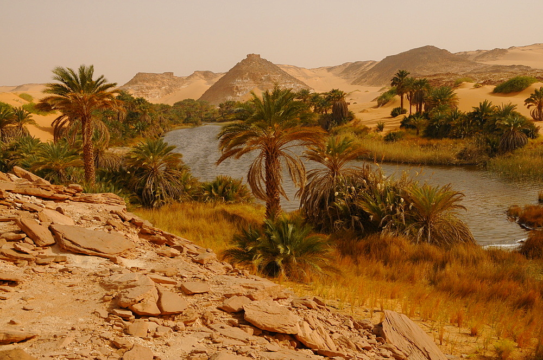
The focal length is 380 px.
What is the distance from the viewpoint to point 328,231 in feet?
44.3

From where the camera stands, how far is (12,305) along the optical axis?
15.1 feet

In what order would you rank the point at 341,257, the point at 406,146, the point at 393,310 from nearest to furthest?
the point at 393,310 < the point at 341,257 < the point at 406,146

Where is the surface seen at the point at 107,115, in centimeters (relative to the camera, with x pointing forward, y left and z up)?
(4400, 1880, 745)

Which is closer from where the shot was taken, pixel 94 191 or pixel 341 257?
pixel 341 257

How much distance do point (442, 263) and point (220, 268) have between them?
240 inches

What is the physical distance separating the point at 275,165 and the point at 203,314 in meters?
9.90

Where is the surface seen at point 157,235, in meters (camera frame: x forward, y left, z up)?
(8.34, 2.49, -1.20)

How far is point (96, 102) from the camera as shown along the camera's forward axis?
1639 centimetres

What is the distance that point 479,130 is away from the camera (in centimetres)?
3216

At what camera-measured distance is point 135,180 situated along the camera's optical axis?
58.6ft

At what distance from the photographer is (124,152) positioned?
110 ft

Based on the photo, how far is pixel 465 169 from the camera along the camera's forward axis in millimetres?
27297

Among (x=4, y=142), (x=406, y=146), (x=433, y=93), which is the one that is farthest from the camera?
(x=433, y=93)

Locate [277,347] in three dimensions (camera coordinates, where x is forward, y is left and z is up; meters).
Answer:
(4.29, -0.07, -1.88)

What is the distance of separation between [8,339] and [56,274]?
206 centimetres

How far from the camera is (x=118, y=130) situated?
145ft

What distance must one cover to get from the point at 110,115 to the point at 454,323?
150ft

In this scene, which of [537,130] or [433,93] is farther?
[433,93]

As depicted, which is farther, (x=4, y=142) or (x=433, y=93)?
(x=433, y=93)

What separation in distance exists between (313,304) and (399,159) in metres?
28.6

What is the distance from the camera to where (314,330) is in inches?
195

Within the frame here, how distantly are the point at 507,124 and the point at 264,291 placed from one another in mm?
29062
